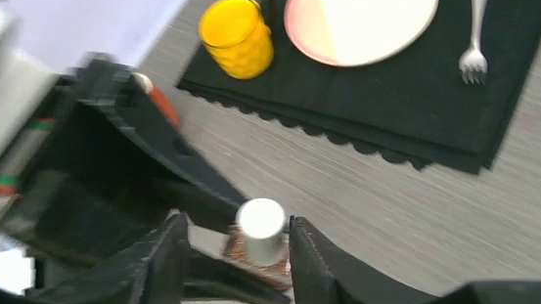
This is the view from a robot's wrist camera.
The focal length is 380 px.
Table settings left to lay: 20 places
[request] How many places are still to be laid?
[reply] There are 20 places still to be laid.
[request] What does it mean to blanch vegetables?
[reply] Boil briefly, then cool quickly
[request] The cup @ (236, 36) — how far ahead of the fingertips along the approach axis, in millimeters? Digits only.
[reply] 405
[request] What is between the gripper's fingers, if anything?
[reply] A white cylindrical object is between the gripper's fingers.
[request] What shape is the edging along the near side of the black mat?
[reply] A scalloped, wavy edge
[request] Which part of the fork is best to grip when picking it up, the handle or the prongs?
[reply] Handle
